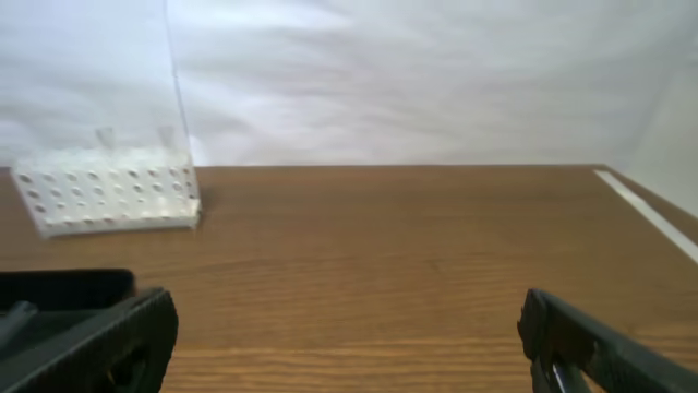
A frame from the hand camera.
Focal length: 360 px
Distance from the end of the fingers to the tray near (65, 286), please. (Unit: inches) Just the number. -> 13.4
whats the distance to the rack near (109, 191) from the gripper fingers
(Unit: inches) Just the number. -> 16.9
